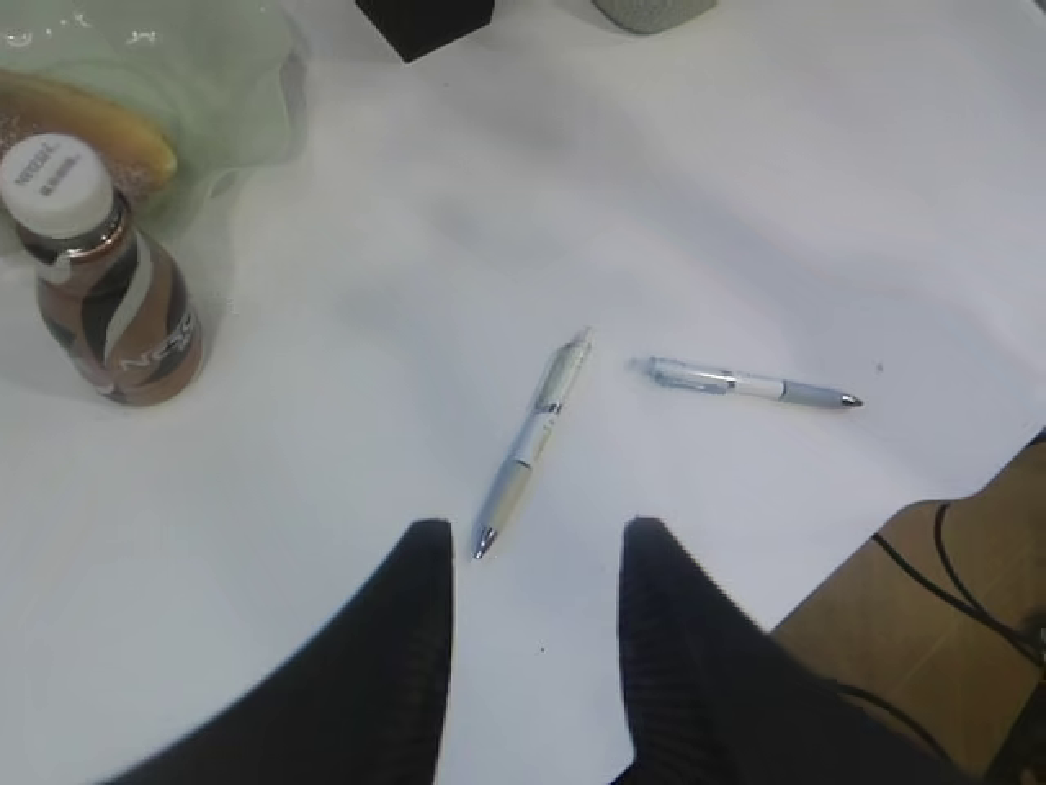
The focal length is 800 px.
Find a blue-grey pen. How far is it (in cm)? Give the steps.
Pixel: (666, 372)
Endpoints: (646, 368), (861, 406)
Apparent size = √((861 − 646)² + (406 − 368)²) = 218 px
True size ≈ 13.9 cm
Distance = focal length × true size / apparent size = 800 × 13.9 / 218 = 51.0 cm
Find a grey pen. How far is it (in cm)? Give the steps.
Pixel: (567, 360)
Endpoints: (475, 558), (582, 330)
Apparent size = √((582 − 475)² + (558 − 330)²) = 252 px
True size ≈ 14.8 cm
Distance = focal length × true size / apparent size = 800 × 14.8 / 252 = 47.0 cm
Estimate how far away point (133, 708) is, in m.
0.360
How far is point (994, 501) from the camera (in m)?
1.314
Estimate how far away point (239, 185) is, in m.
0.463
